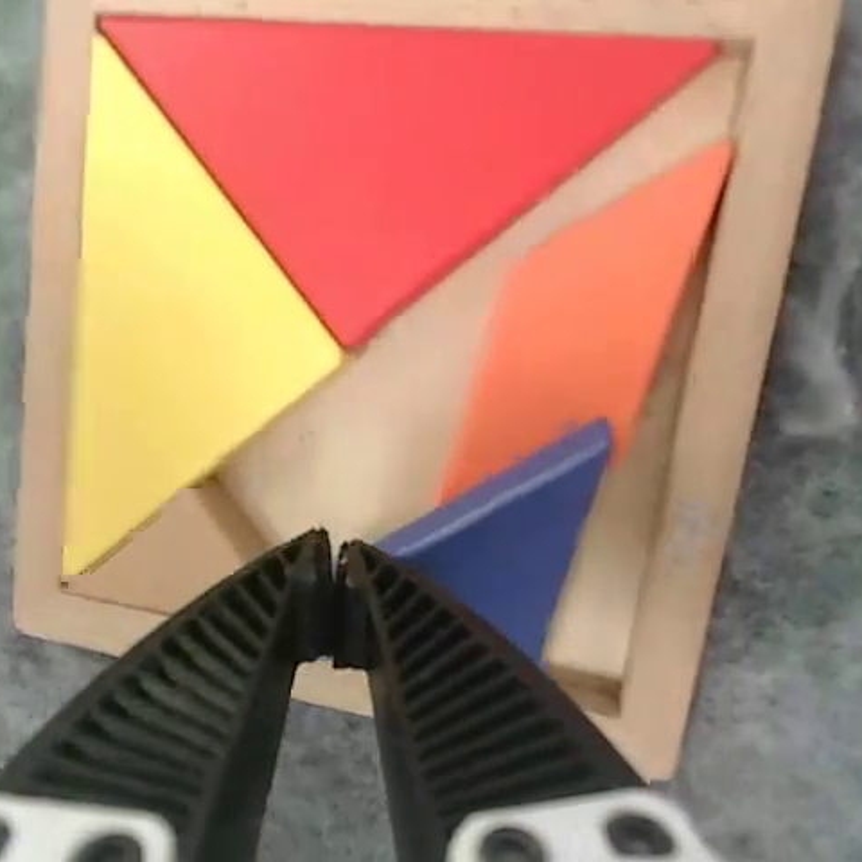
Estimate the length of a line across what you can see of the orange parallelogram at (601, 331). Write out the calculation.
Actual span ≈ 2.6 cm
Opposite edges: (501, 292), (659, 354)
Span in the image = sqrt((659 - 501)^2 + (354 - 292)^2) = 170 px
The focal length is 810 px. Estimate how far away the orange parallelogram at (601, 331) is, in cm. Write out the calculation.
Depth = focal length * actual span / span in the image = 810 * 2.6 / 170 = 12.4 cm
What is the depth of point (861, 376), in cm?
12.0
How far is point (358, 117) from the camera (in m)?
0.125
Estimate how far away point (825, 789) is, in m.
0.132
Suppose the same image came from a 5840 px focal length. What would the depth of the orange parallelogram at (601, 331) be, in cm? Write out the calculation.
Depth = focal length * actual span / span in the image = 5840 * 2.6 / 170 = 89.3 cm
